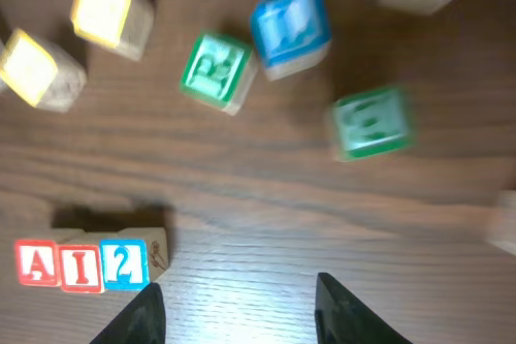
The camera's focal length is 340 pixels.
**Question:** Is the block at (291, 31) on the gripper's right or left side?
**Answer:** right

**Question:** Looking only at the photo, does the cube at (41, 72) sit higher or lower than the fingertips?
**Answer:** Higher.

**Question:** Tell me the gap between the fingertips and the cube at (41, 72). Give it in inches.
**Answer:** 7.0

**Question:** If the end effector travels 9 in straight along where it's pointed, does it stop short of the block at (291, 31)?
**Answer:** No.

